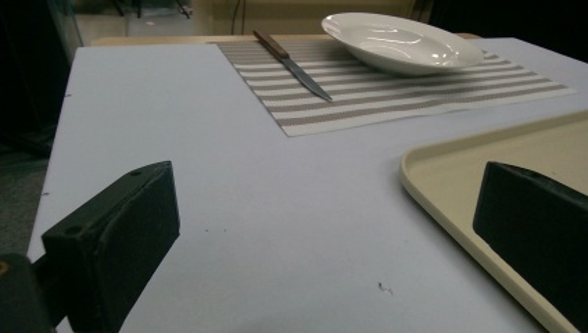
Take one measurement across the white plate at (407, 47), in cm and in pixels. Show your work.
Actual span: about 19.0 cm
Edge pixels: (324, 30), (479, 62)
Span in pixels = sqrt((479 - 324)^2 + (62 - 30)^2) = 158 px
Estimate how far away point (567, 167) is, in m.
0.256
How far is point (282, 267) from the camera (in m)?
0.153
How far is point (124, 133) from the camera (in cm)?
22.3
